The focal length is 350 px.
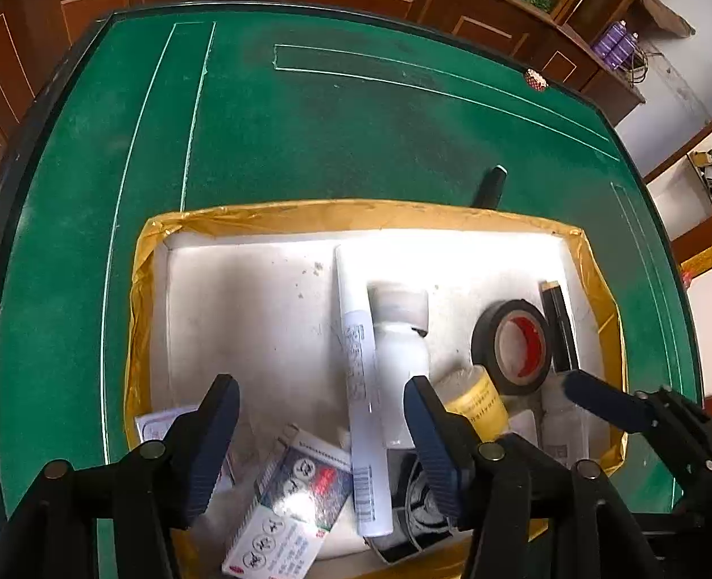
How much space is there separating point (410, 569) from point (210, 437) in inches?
5.43

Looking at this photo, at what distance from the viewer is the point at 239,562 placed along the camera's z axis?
0.351 feet

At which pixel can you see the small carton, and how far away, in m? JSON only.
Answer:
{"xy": [289, 510], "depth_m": 0.122}

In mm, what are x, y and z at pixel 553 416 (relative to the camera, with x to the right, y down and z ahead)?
(133, 83, 195)

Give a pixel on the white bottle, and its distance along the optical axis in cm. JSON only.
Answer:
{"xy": [397, 336], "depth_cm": 16.4}

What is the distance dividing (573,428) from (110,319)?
0.957ft

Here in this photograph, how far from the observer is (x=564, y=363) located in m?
0.213

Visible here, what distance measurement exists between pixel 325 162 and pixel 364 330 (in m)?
0.135

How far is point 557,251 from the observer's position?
0.800ft

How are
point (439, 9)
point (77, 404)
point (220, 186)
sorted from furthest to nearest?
1. point (439, 9)
2. point (220, 186)
3. point (77, 404)

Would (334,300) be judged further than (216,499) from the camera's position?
Yes

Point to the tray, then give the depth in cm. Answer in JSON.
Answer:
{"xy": [144, 262], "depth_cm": 13.0}

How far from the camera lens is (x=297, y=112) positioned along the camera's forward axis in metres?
0.250

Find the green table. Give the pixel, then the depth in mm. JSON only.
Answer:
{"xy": [269, 137], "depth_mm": 232}

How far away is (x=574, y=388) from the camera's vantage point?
0.529 ft

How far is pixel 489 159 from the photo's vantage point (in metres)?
0.300

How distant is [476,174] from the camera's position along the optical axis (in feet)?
0.933

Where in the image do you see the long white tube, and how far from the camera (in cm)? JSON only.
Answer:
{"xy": [360, 382], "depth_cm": 15.3}

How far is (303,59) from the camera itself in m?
0.280

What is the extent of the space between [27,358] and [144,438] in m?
0.114

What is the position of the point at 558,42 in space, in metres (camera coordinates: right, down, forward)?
(0.801, -0.920, 0.908)

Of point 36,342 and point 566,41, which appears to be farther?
point 566,41
